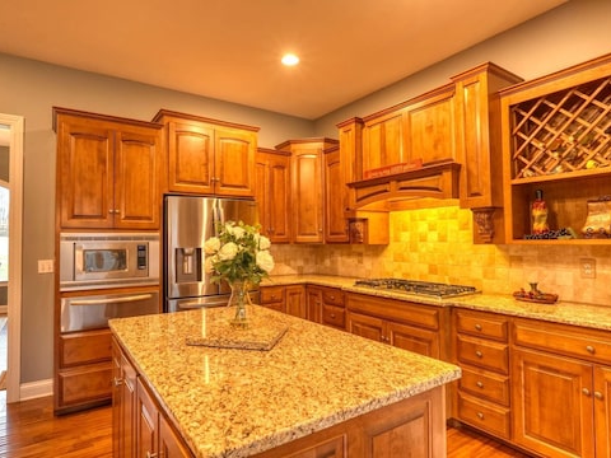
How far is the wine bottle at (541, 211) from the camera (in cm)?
253.7
